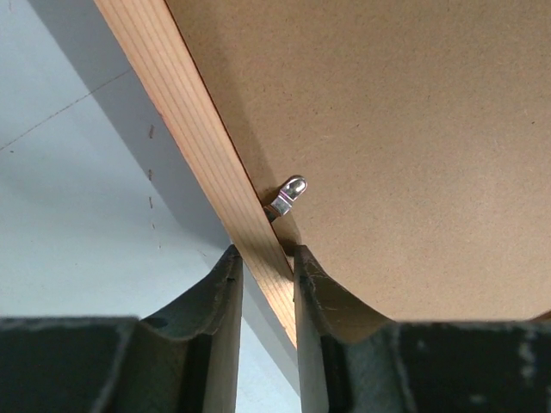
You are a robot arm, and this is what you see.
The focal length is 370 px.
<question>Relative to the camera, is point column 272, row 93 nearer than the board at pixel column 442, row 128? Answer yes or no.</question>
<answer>Yes.</answer>
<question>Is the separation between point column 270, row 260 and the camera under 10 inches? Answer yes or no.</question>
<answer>Yes.</answer>
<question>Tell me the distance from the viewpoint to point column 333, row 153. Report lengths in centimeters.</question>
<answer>I'd estimate 13.6 centimeters.</answer>
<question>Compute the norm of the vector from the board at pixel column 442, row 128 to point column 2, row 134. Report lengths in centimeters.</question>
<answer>My estimate is 15.0 centimeters.</answer>
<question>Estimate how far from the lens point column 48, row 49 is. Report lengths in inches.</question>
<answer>About 3.9 inches from the camera.</answer>
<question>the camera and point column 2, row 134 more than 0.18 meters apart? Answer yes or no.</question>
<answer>No.</answer>
